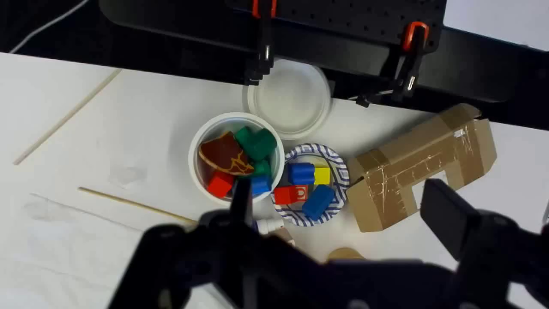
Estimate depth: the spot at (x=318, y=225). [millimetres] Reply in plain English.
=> Relative to the camera, the spot at (x=318, y=225) sits at a depth of 617mm.
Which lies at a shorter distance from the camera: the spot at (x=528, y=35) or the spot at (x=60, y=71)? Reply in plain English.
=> The nearer to the camera, of the spot at (x=528, y=35) and the spot at (x=60, y=71), is the spot at (x=60, y=71).
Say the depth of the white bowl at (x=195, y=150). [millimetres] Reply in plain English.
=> In camera coordinates, the white bowl at (x=195, y=150) has a depth of 513mm.
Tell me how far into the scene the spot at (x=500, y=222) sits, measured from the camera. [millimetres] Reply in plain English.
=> In this image, the depth of the spot at (x=500, y=222) is roughly 114mm.
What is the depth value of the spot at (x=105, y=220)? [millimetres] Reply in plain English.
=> From where the picture was taken, the spot at (x=105, y=220) is about 537mm away.
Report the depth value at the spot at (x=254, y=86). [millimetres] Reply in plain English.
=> The spot at (x=254, y=86) sits 543mm from the camera.
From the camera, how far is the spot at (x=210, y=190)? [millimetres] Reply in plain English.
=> The z-distance from the camera to the spot at (x=210, y=190) is 508mm.
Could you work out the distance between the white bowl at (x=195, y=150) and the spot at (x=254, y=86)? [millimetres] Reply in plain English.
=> The segment joining the white bowl at (x=195, y=150) and the spot at (x=254, y=86) has a length of 150mm.
